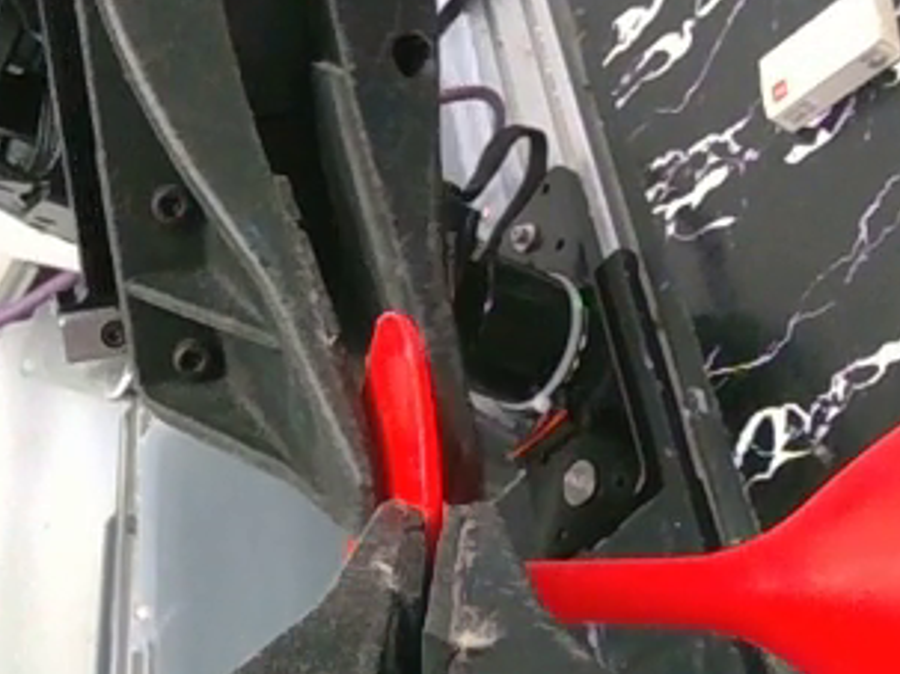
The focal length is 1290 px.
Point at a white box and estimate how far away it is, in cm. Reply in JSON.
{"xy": [848, 43], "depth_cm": 47.8}
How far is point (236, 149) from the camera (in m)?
0.206
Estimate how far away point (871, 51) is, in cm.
47.1
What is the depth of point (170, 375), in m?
0.237
